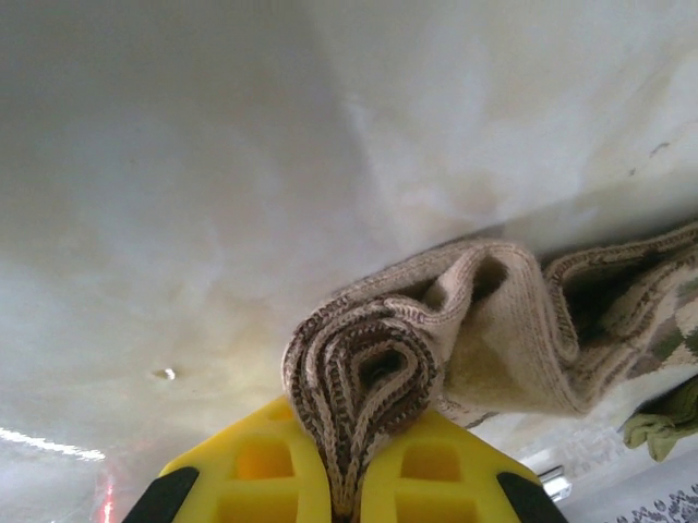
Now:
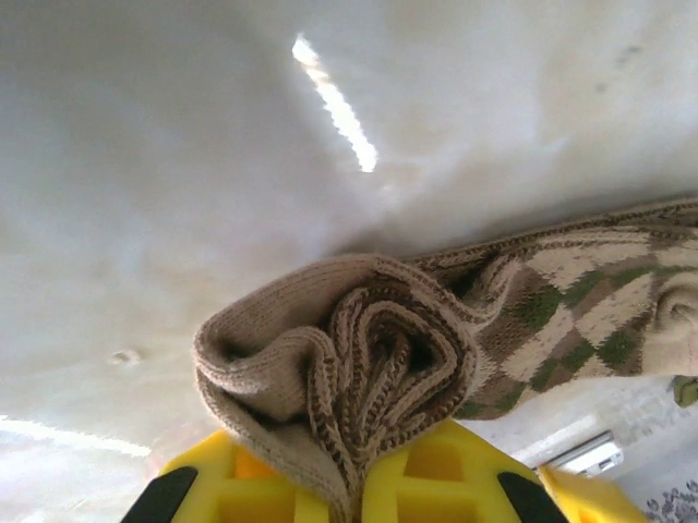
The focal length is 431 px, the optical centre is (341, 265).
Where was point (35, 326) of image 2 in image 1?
[91, 339]
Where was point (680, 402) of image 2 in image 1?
[628, 443]
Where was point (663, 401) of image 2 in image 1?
[611, 441]
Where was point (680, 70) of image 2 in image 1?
[693, 164]
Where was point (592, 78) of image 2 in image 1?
[627, 164]
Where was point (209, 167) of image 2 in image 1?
[301, 208]
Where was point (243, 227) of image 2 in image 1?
[311, 263]
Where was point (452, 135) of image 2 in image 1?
[507, 200]
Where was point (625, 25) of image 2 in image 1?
[662, 125]
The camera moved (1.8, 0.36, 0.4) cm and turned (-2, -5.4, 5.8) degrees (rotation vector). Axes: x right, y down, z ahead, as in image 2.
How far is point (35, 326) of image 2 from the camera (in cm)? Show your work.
In image 1: (91, 339)
Lens distortion: small
With the camera's turn undone = (91, 339) rotated by (2, 5.4, -5.8) degrees = (151, 342)
Parallax in x = 151 − 35 = 116 px
Pixels from centre = 151 − 341 = -190 px
Depth = (focal length × move right − pixels from centre × move ahead) ÷ parallax = (431 × 1.8 − (-190) × 0.4) ÷ 116 = (775.8 − (-76)) ÷ 116 = 851.8 ÷ 116 = 7.3 cm
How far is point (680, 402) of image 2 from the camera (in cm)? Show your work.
In image 1: (628, 443)
Lens distortion: small
With the camera's turn undone = (628, 443) rotated by (2, 5.4, -5.8) degrees = (704, 404)
Parallax in x = 704 − 680 = 24 px
Pixels from centre = 704 − 341 = 363 px
Depth = (focal length × move right − pixels from centre × move ahead) ÷ parallax = (431 × 1.8 − 363 × 0.4) ÷ 24 = (775.8 − 145.2) ÷ 24 = 630.6 ÷ 24 = 26.3 cm
